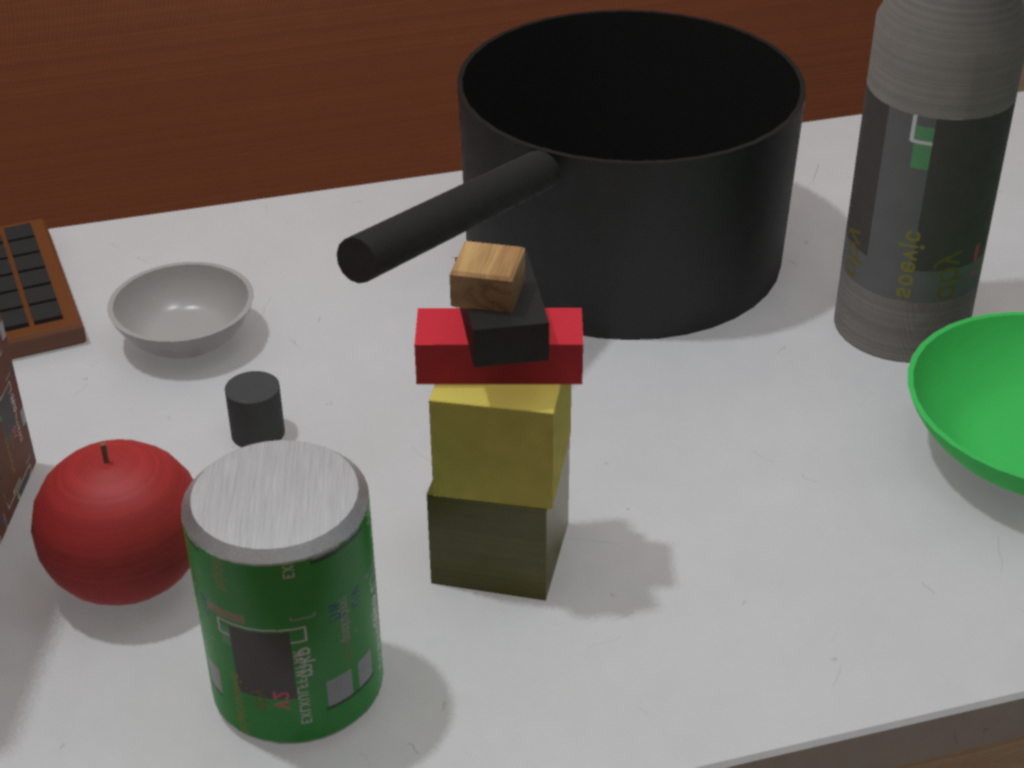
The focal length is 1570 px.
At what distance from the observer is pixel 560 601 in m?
0.72

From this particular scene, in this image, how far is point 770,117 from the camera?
3.134 ft

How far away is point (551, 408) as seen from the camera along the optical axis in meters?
0.66

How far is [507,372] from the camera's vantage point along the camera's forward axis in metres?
0.67

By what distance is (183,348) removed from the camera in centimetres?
85.6

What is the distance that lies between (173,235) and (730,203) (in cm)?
35.9

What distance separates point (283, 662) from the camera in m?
0.62

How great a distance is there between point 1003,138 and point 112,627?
503 millimetres

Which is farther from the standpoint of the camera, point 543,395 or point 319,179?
point 319,179

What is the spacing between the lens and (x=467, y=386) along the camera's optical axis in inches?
26.63

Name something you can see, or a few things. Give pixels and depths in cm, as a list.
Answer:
- pot (619,214): 84.3 cm
- cylinder (254,408): 80.0 cm

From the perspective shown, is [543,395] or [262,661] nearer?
[262,661]

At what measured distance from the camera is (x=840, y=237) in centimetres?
98.2

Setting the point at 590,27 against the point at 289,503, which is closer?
the point at 289,503

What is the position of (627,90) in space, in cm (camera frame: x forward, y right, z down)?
(101.1, 7.4, -18.9)

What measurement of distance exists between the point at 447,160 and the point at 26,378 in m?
0.50

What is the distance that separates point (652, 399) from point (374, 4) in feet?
1.58

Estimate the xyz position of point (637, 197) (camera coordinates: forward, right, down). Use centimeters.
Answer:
(83.5, 6.7, -9.9)
